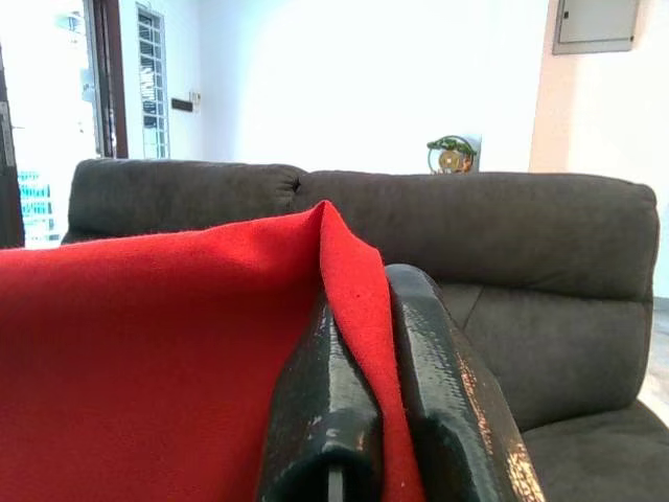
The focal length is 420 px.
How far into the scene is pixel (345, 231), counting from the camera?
Roughly 0.087 metres
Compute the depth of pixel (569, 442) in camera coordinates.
Roughly 0.655 metres
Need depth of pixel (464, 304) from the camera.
Roughly 0.791 metres
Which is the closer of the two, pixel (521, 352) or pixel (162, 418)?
Pixel (162, 418)
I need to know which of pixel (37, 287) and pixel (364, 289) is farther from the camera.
Pixel (37, 287)
